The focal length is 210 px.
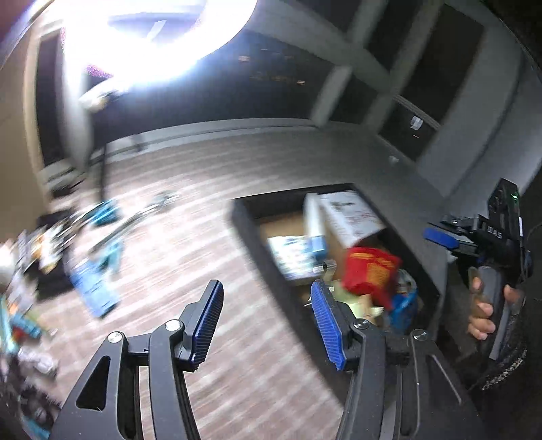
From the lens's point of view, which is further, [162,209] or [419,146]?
[419,146]

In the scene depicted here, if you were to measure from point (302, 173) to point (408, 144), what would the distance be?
1150 mm

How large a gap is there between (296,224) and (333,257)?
9.1cm

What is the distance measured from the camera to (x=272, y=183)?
443mm

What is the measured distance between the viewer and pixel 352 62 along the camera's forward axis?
61.0cm

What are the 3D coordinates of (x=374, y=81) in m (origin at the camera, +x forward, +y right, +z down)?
(0.809, 0.578, -0.808)

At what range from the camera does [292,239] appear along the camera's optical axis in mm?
312

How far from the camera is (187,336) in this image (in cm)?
6.8

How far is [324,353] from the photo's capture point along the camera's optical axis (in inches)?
8.07

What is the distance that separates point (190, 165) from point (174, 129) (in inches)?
5.65

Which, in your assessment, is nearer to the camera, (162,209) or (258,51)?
(162,209)

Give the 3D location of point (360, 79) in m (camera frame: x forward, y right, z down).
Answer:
(0.750, 0.452, -0.734)

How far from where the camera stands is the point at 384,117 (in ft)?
3.775

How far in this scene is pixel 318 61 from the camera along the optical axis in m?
0.559

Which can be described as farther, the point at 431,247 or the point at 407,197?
the point at 407,197

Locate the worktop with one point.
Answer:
[257,190]

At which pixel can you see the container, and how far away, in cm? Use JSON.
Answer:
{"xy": [244, 230], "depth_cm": 29.9}

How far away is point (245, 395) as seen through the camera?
0.588ft

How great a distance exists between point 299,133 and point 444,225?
25.56 inches
